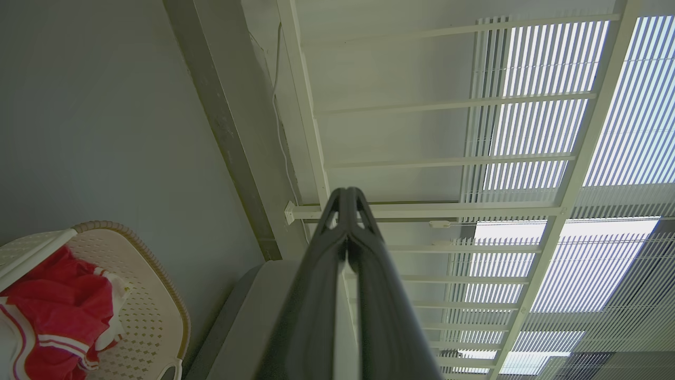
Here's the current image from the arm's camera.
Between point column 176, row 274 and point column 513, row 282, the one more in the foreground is point column 176, row 274.
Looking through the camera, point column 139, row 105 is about 50 centimetres away.
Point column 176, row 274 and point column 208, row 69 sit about 49 centimetres from each other.
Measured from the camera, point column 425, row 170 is 105 centimetres away.
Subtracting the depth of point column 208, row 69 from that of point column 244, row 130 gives 12 centimetres.
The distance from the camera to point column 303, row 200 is 119 centimetres.
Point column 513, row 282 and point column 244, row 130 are 120 centimetres apart.
